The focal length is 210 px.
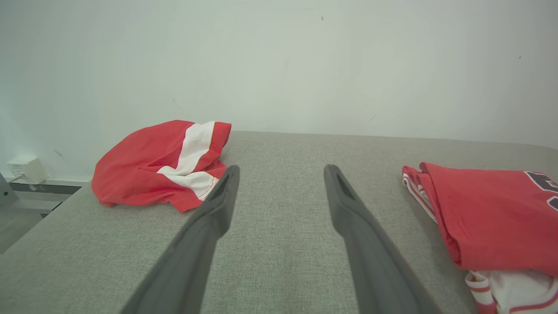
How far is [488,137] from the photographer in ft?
2.133

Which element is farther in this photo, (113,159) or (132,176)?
(113,159)

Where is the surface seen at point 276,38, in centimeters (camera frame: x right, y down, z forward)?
(-0.6, -32.5, 53.4)

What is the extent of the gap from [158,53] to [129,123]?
235mm

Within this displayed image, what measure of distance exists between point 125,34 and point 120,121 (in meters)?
0.248

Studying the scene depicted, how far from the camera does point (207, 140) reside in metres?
0.314

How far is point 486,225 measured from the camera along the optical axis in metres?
0.202

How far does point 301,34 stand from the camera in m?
0.529

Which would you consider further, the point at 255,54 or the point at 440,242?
the point at 255,54

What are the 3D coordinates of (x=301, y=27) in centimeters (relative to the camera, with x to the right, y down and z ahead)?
(5.5, -34.5, 52.2)

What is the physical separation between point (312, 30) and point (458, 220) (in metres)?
0.516

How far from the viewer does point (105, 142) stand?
0.667 m

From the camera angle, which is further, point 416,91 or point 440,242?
point 416,91

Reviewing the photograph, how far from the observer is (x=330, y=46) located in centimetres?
54.1

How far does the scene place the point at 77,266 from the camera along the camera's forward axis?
0.655ft

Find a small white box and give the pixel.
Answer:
[26,168]

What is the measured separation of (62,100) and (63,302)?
2.325ft

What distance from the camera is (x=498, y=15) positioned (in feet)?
1.634
